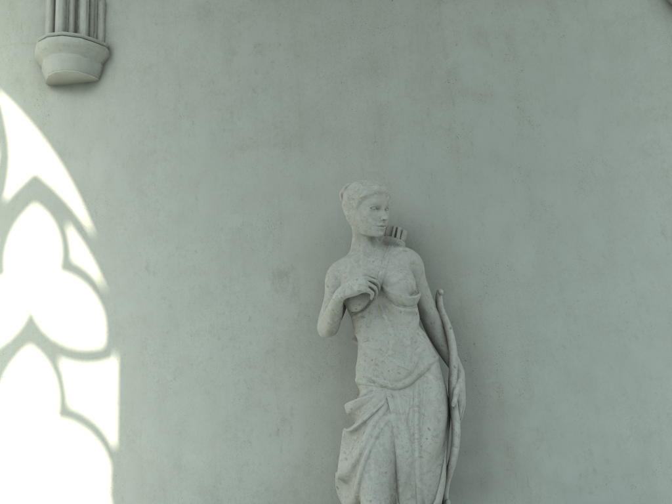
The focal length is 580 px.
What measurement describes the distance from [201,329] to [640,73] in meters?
3.50

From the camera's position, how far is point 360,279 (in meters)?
3.24

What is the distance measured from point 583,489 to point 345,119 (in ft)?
9.44

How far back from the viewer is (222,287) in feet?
13.3

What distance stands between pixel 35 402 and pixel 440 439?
278cm

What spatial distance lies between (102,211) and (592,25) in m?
3.73

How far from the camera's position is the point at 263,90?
168 inches

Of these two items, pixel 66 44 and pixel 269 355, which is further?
pixel 66 44

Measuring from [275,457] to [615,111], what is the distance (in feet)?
10.7

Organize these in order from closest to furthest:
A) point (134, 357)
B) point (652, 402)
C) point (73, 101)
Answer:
1. point (652, 402)
2. point (134, 357)
3. point (73, 101)

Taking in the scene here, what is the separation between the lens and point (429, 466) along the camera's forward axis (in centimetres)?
323

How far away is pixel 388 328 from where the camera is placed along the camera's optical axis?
3.33m

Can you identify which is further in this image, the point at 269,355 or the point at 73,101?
the point at 73,101

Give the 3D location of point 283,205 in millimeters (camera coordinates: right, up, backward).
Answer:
(-372, 330, -4099)

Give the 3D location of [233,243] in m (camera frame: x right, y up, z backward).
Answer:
(-0.72, 0.06, -4.09)

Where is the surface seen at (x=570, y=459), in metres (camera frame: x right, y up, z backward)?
(1.47, -1.30, -3.64)

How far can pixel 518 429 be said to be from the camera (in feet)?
12.1

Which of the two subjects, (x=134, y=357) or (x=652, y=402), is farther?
(x=134, y=357)

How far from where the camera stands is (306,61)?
426 centimetres

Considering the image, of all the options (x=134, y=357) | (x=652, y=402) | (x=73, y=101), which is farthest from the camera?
(x=73, y=101)

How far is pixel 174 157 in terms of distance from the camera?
424 centimetres

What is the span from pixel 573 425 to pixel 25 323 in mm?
3781

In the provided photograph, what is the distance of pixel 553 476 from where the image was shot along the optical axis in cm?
363
